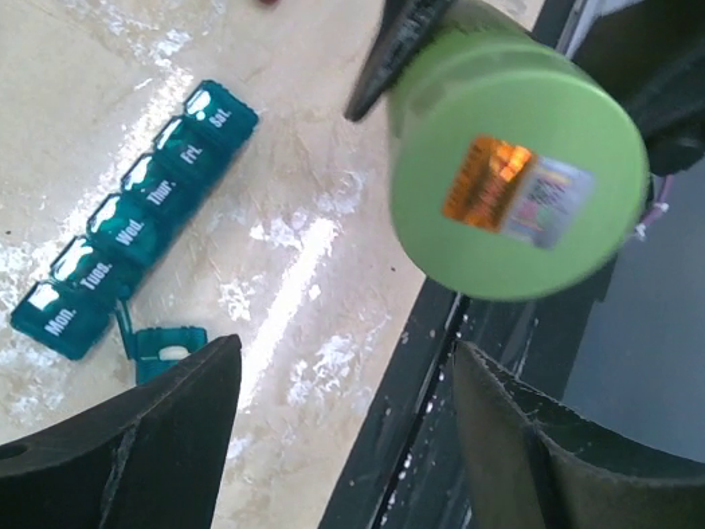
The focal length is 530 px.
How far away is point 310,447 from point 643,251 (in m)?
0.35

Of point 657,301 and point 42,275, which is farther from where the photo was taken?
point 657,301

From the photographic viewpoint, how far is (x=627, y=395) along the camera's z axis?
0.45m

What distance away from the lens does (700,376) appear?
0.49 metres

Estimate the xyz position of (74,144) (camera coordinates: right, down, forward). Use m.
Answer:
(-0.158, -0.068, 0.301)

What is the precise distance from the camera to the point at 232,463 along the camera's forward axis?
320mm

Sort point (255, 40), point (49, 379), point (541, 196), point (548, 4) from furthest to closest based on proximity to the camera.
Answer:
point (548, 4), point (255, 40), point (49, 379), point (541, 196)

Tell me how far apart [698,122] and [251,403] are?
0.33 meters

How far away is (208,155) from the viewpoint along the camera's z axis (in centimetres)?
30.8

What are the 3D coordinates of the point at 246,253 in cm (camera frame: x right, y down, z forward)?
(-6.7, -0.7, 33.5)

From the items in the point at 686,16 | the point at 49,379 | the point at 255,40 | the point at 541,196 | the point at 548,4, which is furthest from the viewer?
the point at 548,4

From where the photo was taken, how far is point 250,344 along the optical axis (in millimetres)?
331

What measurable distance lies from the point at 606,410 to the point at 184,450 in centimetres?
42.6

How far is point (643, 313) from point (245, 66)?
0.40 metres

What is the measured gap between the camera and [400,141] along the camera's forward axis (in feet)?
0.33

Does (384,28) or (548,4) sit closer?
(384,28)

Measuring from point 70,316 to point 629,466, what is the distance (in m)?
0.28

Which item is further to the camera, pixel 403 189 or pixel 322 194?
pixel 322 194

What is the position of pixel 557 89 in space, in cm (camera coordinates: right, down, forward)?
(3.6, -3.1, 9.0)

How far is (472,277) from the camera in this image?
0.11m

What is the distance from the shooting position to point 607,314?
44.7 cm

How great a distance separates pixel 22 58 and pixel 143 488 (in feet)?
0.98

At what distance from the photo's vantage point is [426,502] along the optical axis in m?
0.36
